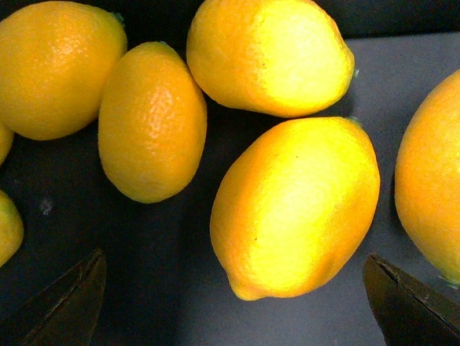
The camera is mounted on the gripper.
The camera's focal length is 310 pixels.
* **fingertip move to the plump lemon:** 0.024 meters to the right, 0.007 meters up, 0.023 meters forward
